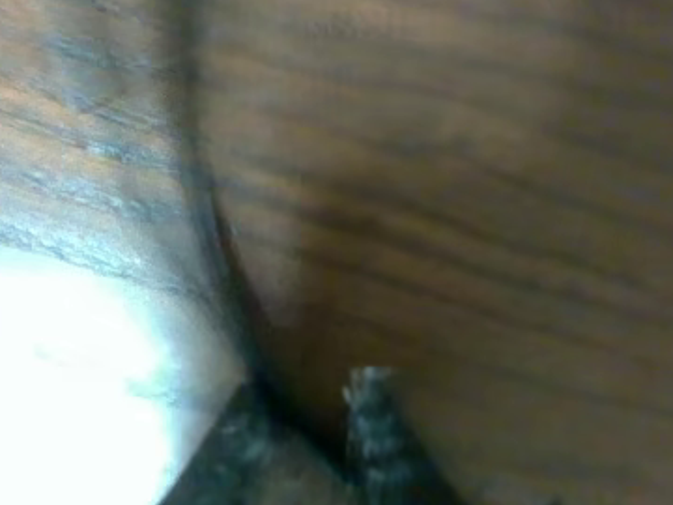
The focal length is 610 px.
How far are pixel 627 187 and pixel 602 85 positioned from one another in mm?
16

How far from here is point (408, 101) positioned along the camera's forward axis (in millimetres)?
93

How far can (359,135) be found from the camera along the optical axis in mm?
93

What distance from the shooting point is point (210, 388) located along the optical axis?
0.098 m

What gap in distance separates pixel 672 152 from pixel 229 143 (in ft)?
0.225

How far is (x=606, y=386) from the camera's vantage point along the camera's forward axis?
0.103m

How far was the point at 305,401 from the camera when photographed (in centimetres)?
10.0

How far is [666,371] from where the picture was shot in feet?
0.338

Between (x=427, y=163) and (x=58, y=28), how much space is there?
0.195 feet

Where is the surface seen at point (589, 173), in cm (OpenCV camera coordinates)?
(3.9, -1.2, 9.6)

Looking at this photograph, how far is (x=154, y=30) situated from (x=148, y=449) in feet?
0.219

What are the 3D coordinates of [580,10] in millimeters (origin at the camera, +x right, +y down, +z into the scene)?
(37, -37, 92)

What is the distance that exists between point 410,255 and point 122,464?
5.8 centimetres

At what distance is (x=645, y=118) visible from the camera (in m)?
0.096

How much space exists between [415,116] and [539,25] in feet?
0.075

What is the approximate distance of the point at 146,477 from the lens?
100 millimetres

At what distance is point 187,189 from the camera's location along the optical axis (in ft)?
0.303

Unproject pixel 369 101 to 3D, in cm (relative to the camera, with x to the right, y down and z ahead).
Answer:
(0.5, -2.3, 9.2)
